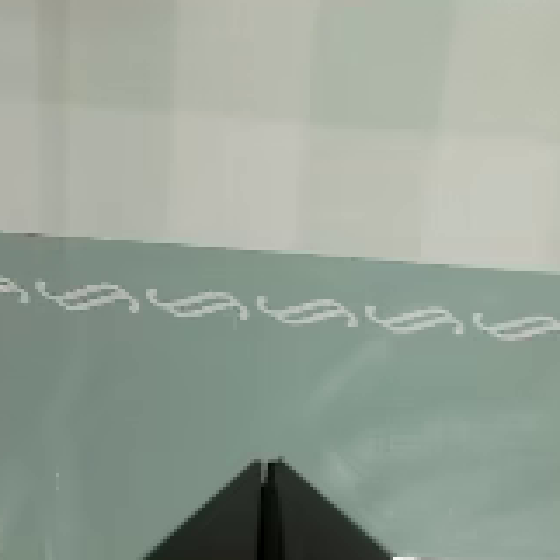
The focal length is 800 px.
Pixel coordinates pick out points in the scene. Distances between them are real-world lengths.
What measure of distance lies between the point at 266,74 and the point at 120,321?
9.5 cm

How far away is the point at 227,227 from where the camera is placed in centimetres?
26.5

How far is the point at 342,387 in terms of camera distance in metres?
0.278

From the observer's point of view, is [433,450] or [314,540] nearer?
[314,540]

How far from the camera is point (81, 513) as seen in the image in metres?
0.288

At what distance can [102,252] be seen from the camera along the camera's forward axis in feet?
0.869

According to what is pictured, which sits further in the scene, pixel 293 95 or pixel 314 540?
pixel 293 95

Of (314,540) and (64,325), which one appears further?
(64,325)

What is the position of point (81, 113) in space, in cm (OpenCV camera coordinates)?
(-6.2, -5.2, 25.3)

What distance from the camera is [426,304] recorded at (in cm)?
27.2

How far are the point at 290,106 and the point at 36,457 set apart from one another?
152 millimetres

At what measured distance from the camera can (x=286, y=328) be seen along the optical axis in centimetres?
27.2

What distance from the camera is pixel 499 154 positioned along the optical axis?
261mm

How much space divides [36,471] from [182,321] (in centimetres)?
7.9

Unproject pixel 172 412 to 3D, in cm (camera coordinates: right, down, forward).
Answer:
(-3.8, 4.7, 28.0)

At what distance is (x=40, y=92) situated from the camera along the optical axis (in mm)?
251

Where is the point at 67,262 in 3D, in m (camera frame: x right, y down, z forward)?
(-0.071, -0.006, 0.265)

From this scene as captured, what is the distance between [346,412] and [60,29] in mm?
156

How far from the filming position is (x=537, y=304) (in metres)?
0.273

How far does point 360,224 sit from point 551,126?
6.7cm
